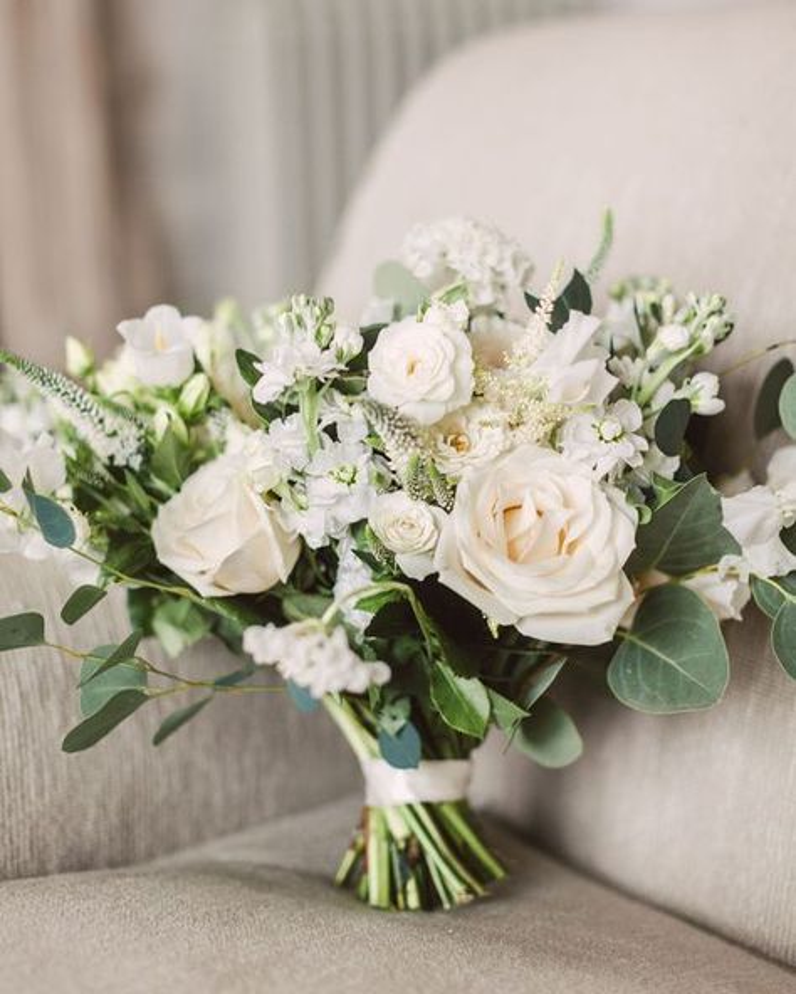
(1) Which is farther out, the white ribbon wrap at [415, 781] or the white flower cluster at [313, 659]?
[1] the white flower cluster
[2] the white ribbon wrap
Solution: 2
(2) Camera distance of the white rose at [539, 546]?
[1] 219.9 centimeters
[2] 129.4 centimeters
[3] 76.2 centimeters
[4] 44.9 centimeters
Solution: 3
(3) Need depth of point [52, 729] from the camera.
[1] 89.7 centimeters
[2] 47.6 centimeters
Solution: 1
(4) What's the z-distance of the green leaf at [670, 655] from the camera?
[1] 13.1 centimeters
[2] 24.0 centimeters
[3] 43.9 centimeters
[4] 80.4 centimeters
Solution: 4
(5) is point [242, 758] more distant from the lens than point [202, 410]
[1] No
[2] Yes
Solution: 2
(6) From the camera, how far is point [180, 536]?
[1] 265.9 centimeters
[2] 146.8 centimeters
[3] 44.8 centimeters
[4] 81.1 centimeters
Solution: 4
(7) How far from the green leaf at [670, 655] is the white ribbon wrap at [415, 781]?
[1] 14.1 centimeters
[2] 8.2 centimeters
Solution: 1
